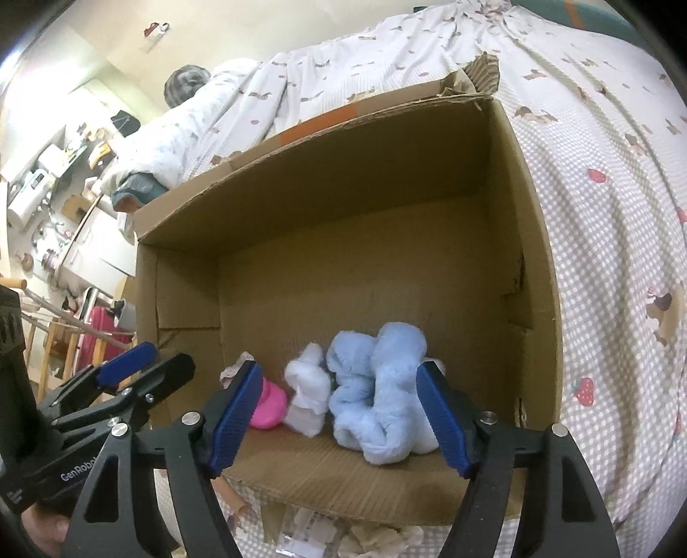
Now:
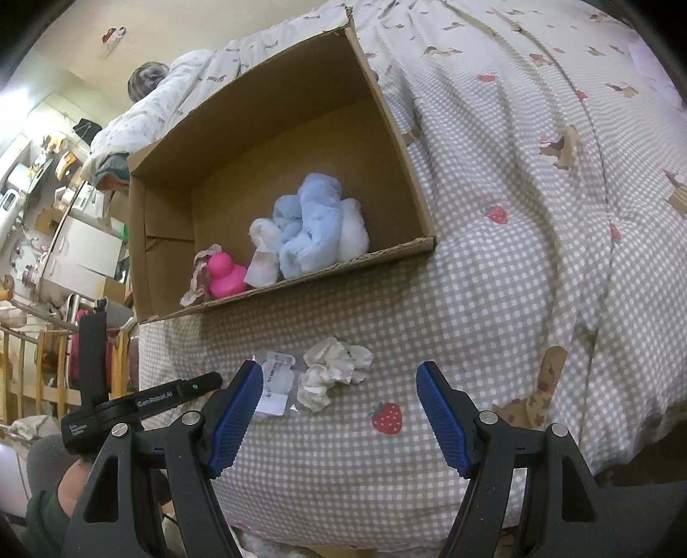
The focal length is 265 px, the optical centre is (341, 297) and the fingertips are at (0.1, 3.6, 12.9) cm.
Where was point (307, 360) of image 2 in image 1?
[356, 533]
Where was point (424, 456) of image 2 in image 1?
out of view
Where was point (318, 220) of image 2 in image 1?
[398, 418]
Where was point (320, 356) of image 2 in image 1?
[372, 542]
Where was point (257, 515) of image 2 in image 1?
out of view
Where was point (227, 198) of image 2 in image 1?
[265, 289]
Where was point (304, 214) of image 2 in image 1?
[379, 397]
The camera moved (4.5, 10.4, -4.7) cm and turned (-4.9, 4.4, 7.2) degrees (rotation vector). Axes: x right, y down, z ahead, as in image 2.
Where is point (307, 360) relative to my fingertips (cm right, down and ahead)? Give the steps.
Match in image 1: (356, 533)
Lens distortion: too large to triangulate
Depth ≈ 19.3 cm
Right of the camera ≈ -2.6 cm
Down from the camera ≈ 4.7 cm
From the fingertips = (right, down, depth) − fingertips = (-2.6, 4.7, 19.3) − (0.1, 3.6, 12.9) = (-2.7, 1.1, 6.4) cm
If I closed now, would that point be between the fingertips? no
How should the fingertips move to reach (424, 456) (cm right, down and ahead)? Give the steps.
Match in image 1: out of view, so can't triangulate
Depth ≈ 15.1 cm
Right of the camera ≈ 5.6 cm
Down from the camera ≈ 10.8 cm
From the fingertips = (right, down, depth) − fingertips = (5.6, 10.8, 15.1) − (0.1, 3.6, 12.9) = (5.5, 7.2, 2.2) cm
If I closed now, would that point be between the fingertips? no
